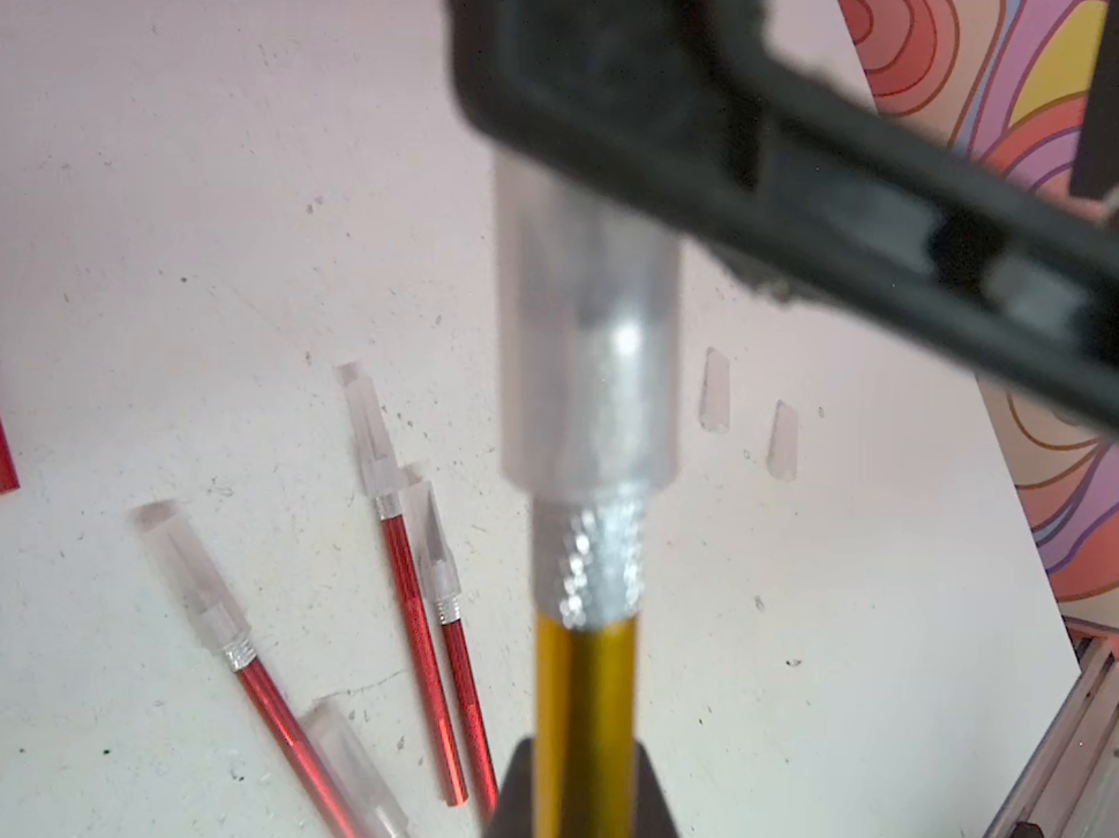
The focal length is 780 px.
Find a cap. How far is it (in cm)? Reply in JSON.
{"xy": [180, 555], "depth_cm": 23.3}
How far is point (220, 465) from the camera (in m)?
0.25
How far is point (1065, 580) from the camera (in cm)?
62.8
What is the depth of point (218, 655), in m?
0.23
